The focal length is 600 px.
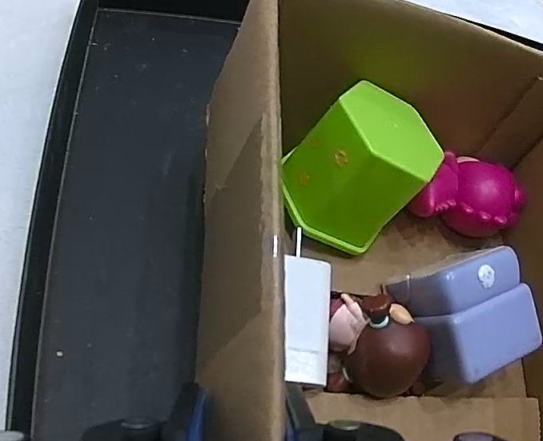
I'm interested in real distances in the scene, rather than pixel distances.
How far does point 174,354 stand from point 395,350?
0.283ft

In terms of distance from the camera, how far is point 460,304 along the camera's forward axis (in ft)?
0.733

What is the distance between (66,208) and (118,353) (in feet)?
0.230

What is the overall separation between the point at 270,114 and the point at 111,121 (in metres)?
0.141

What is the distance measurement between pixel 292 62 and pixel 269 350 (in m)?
0.145

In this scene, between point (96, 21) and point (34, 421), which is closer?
point (34, 421)

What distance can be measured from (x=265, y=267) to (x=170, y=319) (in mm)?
107

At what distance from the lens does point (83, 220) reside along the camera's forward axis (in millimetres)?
251

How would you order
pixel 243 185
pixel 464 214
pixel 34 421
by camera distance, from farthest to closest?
pixel 464 214 > pixel 34 421 > pixel 243 185

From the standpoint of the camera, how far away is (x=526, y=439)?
0.240m

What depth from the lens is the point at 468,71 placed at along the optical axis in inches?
9.67

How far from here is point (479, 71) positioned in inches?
9.68

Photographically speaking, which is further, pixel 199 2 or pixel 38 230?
pixel 199 2

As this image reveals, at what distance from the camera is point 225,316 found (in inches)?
6.52

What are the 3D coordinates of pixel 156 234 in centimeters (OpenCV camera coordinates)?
(-5.0, 0.6, 25.7)

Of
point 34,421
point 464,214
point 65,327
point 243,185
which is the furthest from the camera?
point 464,214

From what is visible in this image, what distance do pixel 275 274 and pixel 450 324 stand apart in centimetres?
11.1

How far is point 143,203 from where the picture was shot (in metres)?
0.263

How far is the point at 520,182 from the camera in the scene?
28.7cm

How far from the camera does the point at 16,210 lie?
250 millimetres

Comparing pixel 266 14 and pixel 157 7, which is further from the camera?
pixel 157 7

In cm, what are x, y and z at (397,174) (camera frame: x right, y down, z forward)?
(4.9, -1.8, 22.9)

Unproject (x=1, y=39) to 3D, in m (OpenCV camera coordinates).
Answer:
(-0.150, -0.103, 0.300)
